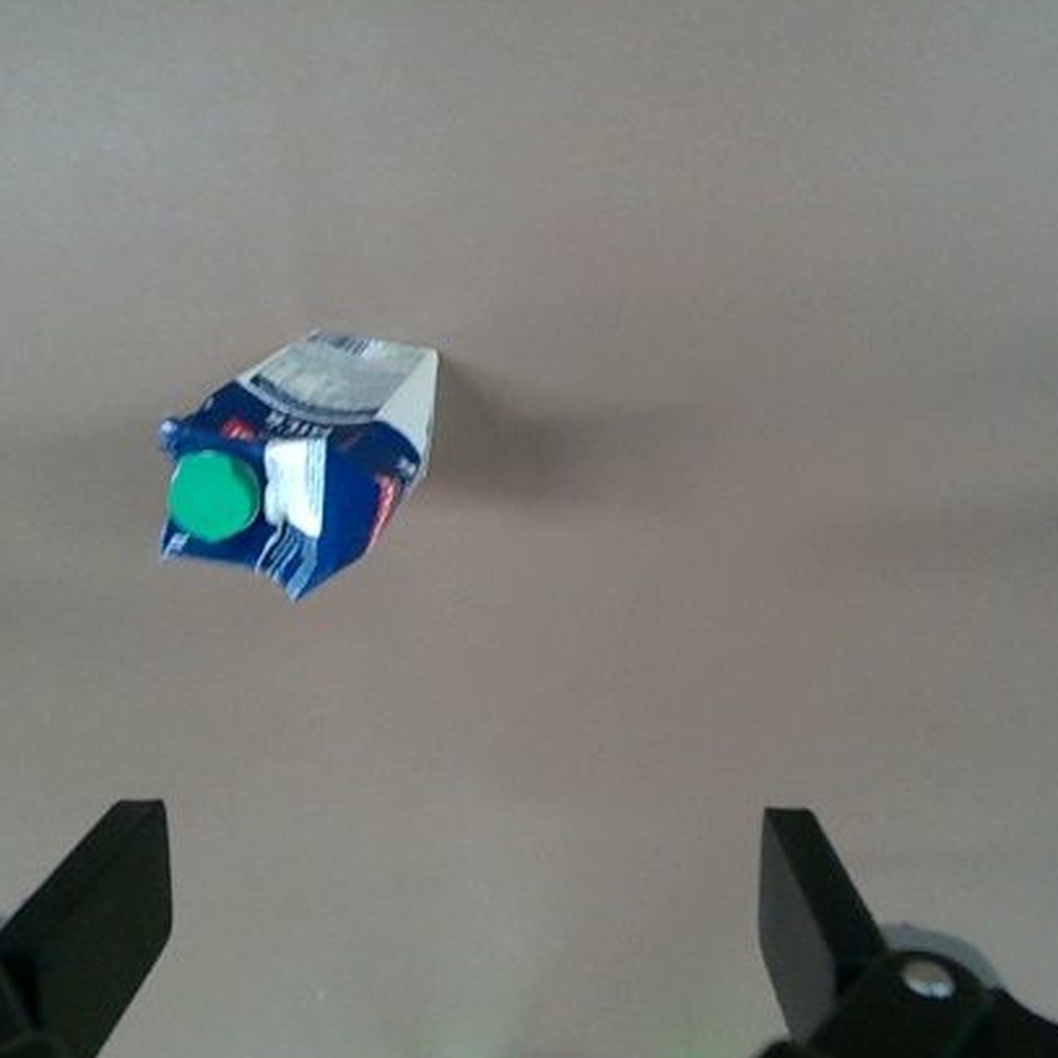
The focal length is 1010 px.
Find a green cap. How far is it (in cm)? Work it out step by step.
Location: (214, 500)
Edge pixels: (173, 483), (259, 512)
Apparent span = √((259 - 173)² + (512 - 483)²) = 91 px
Actual span ≈ 3.4 cm
Distance = focal length · actual span / apparent span = 1010 · 3.4 / 91 = 37.7 cm
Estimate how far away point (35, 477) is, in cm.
59.5
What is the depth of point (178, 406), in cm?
57.3
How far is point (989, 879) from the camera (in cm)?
59.9
